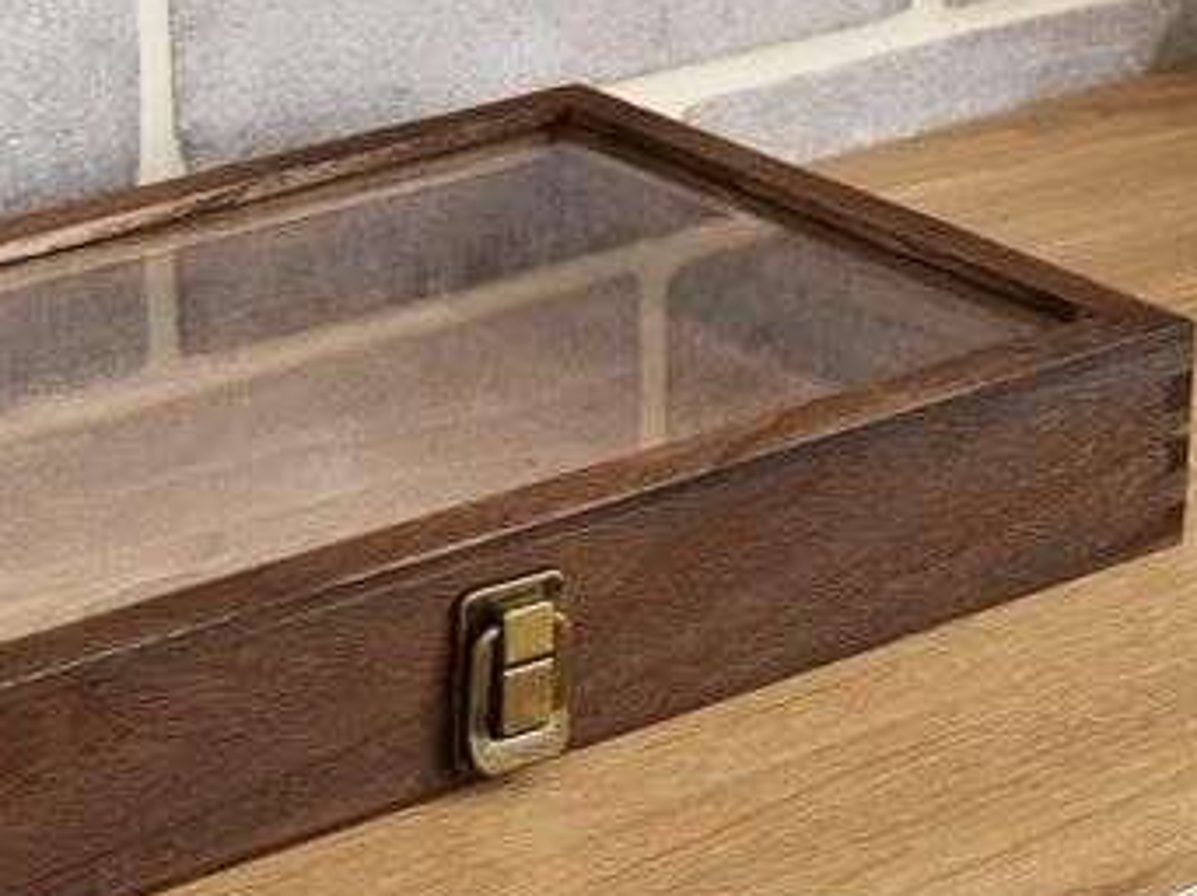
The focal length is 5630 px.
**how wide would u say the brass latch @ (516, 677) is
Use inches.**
0.9 in

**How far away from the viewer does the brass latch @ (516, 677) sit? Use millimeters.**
1125 mm

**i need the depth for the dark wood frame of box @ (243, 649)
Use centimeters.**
109.5 cm

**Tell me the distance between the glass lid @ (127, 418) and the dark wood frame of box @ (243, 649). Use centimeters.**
13.2 cm

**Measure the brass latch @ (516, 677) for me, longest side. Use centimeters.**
3.9 cm

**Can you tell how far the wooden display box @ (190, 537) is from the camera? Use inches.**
45.3 in

